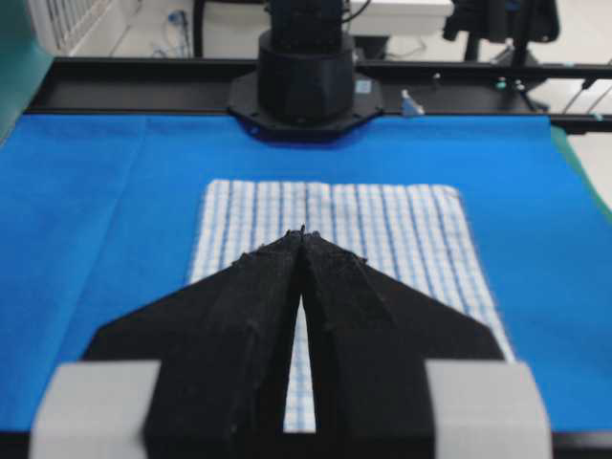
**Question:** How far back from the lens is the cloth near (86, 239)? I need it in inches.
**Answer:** about 21.6 in

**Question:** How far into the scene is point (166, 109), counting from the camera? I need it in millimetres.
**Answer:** about 753 mm

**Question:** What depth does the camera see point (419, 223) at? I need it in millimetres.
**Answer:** about 574 mm

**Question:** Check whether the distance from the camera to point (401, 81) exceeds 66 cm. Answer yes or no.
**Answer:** yes

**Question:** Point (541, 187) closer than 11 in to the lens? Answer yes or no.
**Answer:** no

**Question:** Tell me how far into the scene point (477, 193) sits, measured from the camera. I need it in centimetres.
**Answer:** about 61.7 cm

